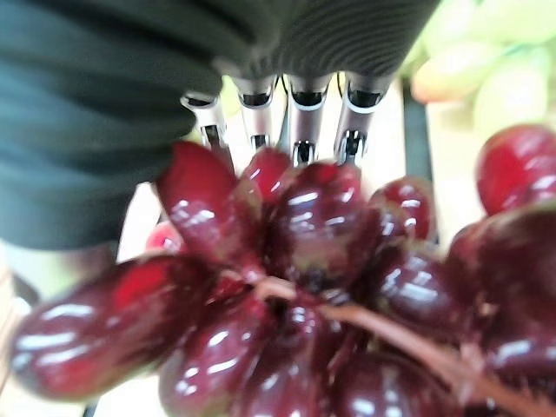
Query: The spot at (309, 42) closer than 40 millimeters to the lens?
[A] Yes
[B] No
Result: B
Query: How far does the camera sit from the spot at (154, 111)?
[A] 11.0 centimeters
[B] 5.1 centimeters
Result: B
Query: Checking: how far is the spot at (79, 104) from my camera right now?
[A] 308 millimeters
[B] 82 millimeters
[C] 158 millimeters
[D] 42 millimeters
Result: D
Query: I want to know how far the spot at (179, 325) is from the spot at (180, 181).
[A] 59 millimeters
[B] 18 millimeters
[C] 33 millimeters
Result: C
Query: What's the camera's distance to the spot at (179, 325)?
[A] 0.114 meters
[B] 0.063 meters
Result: B
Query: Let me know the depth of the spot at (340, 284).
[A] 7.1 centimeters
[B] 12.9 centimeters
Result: A
